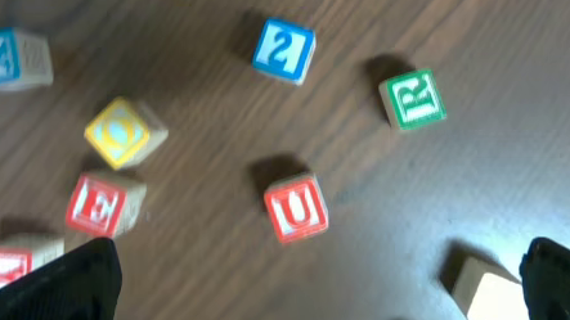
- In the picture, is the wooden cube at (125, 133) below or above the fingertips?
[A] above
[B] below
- A
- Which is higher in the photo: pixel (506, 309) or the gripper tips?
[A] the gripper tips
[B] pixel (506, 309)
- A
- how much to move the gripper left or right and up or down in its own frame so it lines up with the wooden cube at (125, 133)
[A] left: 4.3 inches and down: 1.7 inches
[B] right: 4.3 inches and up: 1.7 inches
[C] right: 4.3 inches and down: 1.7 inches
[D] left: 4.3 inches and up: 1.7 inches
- A
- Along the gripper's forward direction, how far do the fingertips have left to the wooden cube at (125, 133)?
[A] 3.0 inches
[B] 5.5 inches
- B
